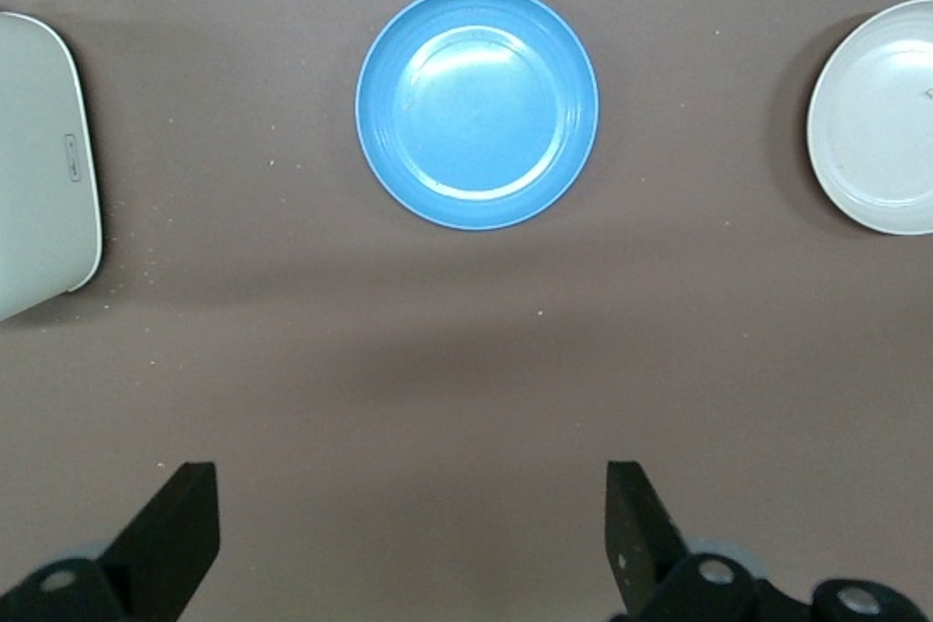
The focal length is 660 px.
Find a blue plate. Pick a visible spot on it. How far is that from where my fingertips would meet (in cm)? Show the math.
Where the fingertips would meet: at (414, 475), depth ≈ 16.4 cm
Blue plate: at (478, 87), depth ≈ 55.3 cm
Forward = object depth - fingertip depth = 55.3 - 16.4 = 38.9 cm
Right of the fingertips ≈ 2.9 cm
Down from the fingertips ≈ -17.9 cm
Straight-line distance = sqrt(forward^2 + right^2 + down^2) = sqrt(38.9^2 + 2.9^2 + (-17.9)^2) = 42.9 cm
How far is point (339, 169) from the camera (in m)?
0.570
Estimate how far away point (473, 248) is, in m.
0.585
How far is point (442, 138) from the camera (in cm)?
56.0
